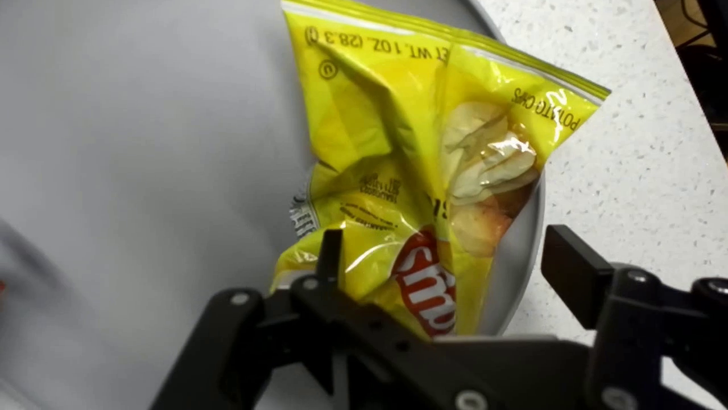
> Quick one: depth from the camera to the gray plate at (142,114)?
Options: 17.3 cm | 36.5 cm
17.3 cm
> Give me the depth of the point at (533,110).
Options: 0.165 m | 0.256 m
0.165 m
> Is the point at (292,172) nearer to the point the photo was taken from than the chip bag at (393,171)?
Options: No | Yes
No
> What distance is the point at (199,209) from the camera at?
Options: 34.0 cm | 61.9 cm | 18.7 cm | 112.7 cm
18.7 cm
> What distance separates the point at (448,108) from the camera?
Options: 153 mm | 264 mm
153 mm
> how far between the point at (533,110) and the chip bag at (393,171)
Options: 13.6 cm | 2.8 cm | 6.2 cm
6.2 cm
